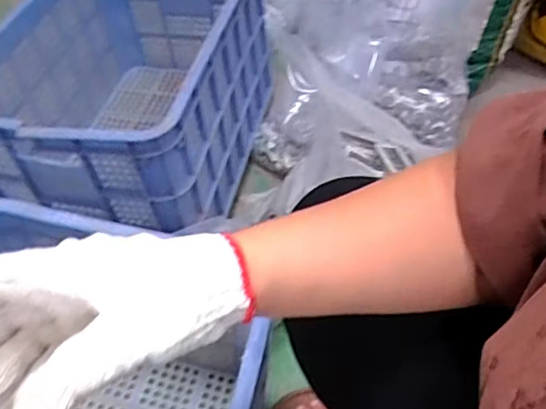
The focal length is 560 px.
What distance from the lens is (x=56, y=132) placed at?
66.9 cm

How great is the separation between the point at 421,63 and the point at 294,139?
0.275 m

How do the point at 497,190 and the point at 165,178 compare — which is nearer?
the point at 497,190

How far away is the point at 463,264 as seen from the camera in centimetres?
32.4

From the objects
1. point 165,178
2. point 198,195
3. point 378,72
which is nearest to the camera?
point 165,178

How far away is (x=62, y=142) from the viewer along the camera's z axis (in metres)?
0.679

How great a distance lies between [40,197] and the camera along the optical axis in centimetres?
79.4

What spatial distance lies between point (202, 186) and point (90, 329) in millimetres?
539

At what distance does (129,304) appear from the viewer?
28.1 cm

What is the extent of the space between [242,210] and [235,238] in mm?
684

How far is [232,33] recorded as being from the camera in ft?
2.697

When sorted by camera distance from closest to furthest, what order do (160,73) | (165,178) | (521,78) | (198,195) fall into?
1. (165,178)
2. (198,195)
3. (160,73)
4. (521,78)

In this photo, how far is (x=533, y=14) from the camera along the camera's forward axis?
1217 mm

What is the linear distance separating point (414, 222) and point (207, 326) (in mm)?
131

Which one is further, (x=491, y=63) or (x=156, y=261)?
(x=491, y=63)

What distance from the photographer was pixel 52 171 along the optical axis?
74.1 cm

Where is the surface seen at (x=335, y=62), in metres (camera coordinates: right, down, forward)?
(0.108, -0.246, 0.969)

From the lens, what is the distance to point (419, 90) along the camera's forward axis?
1039 millimetres

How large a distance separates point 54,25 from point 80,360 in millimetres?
786

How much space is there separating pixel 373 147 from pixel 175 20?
48.0 cm

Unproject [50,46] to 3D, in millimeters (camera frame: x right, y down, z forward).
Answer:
(-361, -258, 919)

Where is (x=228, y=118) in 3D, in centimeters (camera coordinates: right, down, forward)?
(-7.2, -13.9, 89.9)

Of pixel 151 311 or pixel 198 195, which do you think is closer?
pixel 151 311
